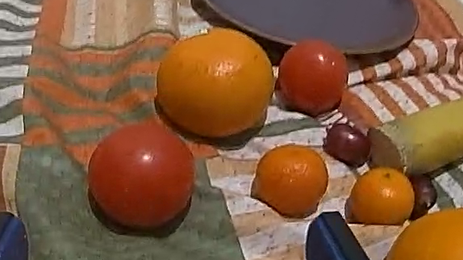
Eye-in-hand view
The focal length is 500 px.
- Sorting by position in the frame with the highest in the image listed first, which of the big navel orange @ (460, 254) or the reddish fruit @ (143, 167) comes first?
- The reddish fruit
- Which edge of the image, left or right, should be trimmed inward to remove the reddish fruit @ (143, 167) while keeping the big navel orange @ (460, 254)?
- Left
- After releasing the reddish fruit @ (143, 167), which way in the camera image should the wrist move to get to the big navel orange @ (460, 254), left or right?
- Right
